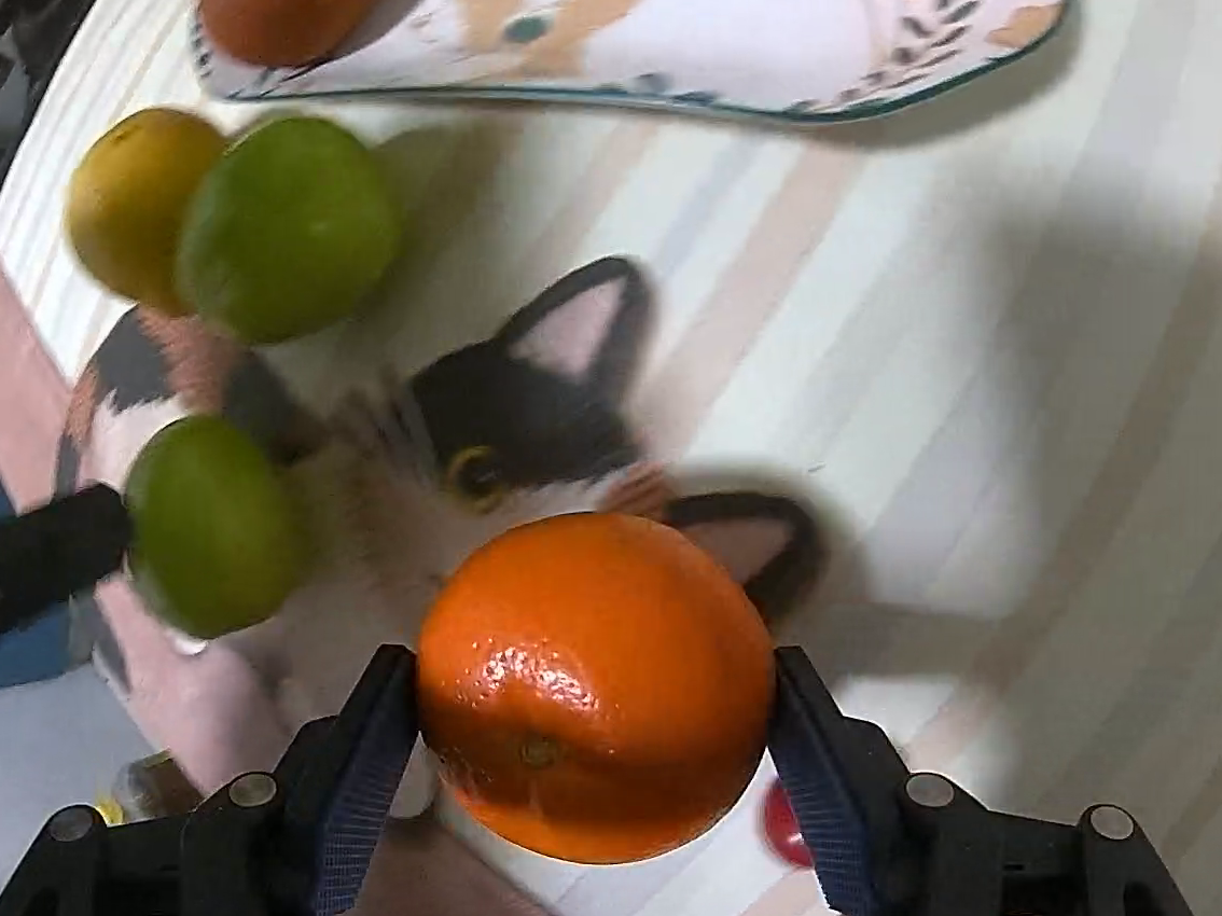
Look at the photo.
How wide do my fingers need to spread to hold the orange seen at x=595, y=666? 54mm.
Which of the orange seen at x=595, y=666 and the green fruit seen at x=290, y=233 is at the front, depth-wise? The orange.
